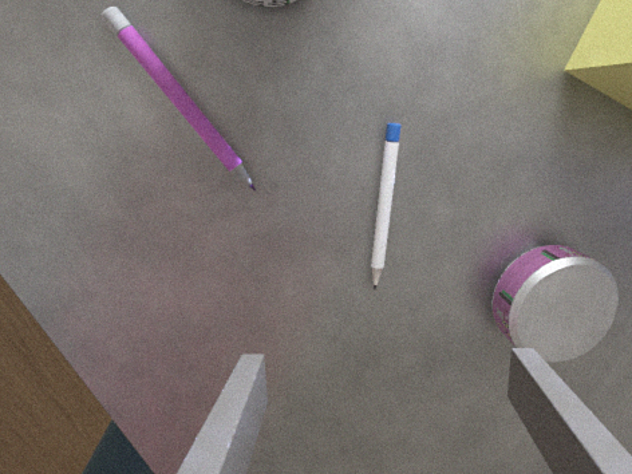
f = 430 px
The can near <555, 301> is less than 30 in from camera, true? Yes.
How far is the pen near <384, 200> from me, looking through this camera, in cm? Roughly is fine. About 28 cm.
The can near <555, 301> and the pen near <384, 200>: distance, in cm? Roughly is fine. About 14 cm.
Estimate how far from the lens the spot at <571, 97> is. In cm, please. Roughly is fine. About 28 cm.
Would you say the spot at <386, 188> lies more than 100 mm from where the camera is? Yes.
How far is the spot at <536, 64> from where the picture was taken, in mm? About 270 mm.
